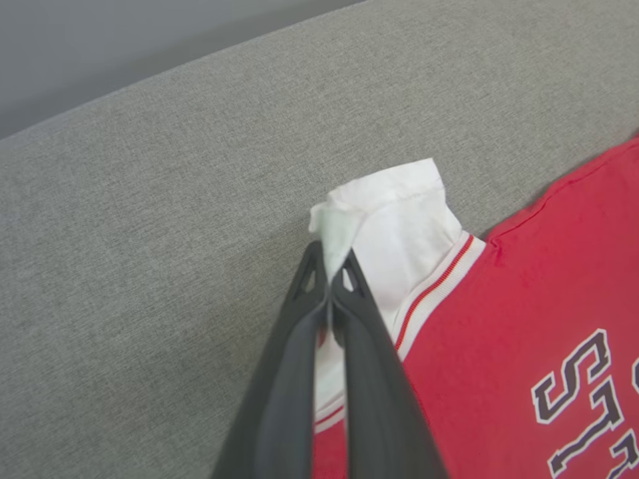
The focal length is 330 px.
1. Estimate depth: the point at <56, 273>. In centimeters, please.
17 centimeters
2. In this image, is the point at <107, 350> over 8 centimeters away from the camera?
Yes
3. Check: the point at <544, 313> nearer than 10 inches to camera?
Yes
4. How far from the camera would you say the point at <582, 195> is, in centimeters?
22 centimeters
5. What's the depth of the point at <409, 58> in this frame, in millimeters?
240 millimeters
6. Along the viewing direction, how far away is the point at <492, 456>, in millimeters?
175 millimeters
